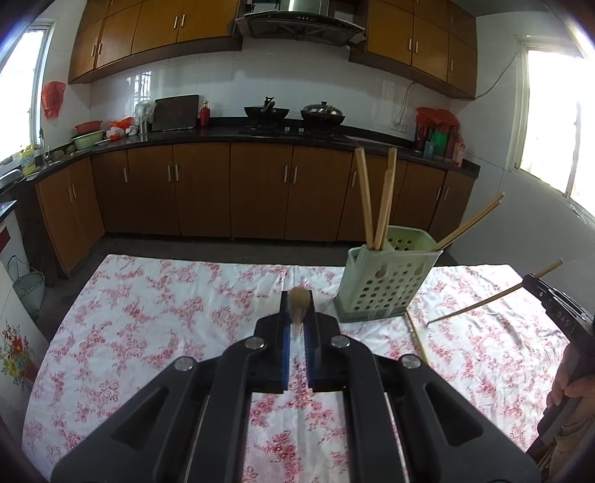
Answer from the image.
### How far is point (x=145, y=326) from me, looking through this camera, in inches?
Approx. 10.8 in.

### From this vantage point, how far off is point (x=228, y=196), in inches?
Approx. 55.1 in.

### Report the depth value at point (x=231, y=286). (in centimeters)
Approx. 38.3 cm.

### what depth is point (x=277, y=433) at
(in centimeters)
Approx. 18.6 cm.

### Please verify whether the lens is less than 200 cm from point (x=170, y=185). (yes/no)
Yes.

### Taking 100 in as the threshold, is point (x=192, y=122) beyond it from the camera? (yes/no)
No.

